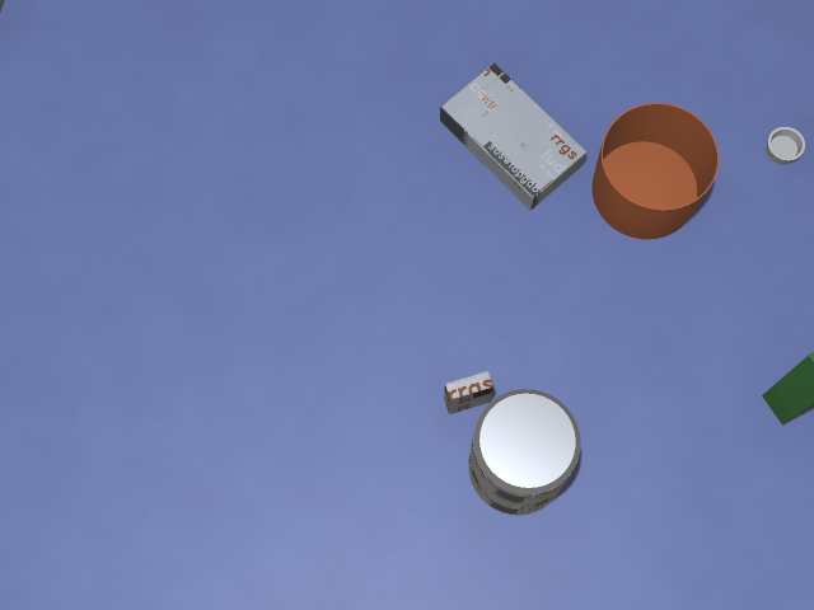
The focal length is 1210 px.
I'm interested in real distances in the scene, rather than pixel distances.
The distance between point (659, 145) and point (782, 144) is 103 millimetres.
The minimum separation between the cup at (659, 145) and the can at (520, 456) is 175 millimetres.
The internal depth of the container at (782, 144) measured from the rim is 9 millimetres.
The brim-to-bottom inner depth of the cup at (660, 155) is 65 millimetres.
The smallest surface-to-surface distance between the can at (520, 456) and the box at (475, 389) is 18 millimetres.
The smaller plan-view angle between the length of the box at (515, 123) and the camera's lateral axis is 48 deg.
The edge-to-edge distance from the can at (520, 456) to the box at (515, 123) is 178 millimetres.
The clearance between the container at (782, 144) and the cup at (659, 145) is 63 millimetres.
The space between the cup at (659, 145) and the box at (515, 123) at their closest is 10 millimetres.
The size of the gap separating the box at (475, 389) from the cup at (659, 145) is 170 millimetres.
